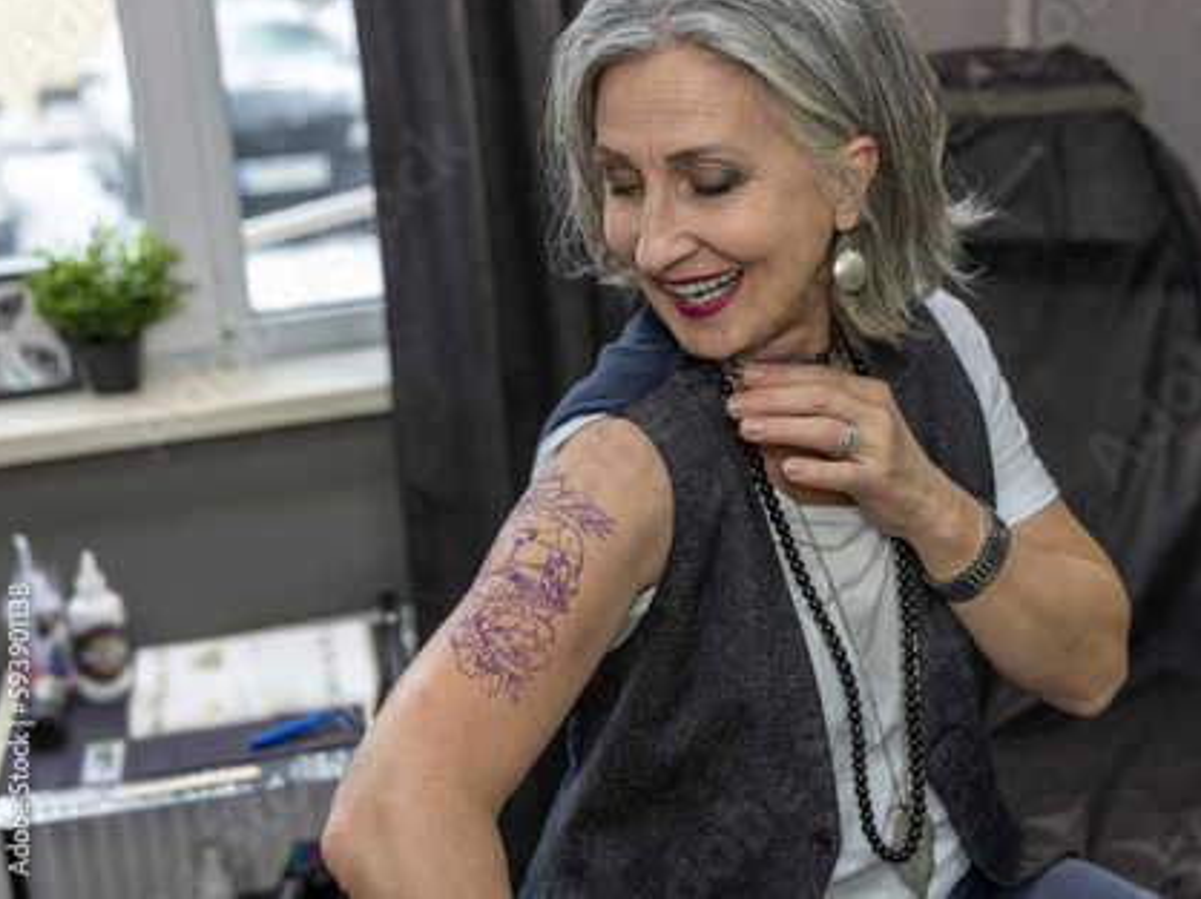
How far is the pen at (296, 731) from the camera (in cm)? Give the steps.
Edges: (249, 746), (333, 712)
True span parallel to the image plane ~ 11.6 cm
Span in the image = sqrt((333 - 249)**2 + (746 - 712)**2) = 91 px
Focal length ~ 1570 px
Depth = focal length * true span / span in the image = 1570 * 11.6 / 91 = 200.1 cm
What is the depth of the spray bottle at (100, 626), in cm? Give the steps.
Edges: (88, 549), (105, 703)
True span parallel to the image plane ~ 21.1 cm
Span in the image = sqrt((105 - 88)**2 + (703 - 549)**2) = 155 px
Depth = focal length * true span / span in the image = 1570 * 21.1 / 155 = 213.7 cm
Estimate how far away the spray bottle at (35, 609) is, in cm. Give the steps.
Edges: (23, 533), (41, 675)
True span parallel to the image plane ~ 19.5 cm
Span in the image = sqrt((41 - 23)**2 + (675 - 533)**2) = 143 px
Depth = focal length * true span / span in the image = 1570 * 19.5 / 143 = 214.1 cm
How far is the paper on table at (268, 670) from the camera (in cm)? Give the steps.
Edges: (130, 691), (377, 666)
True span parallel to the image plane ~ 34.4 cm
Span in the image = sqrt((377 - 130)**2 + (691 - 666)**2) = 248 px
Depth = focal length * true span / span in the image = 1570 * 34.4 / 248 = 217.8 cm
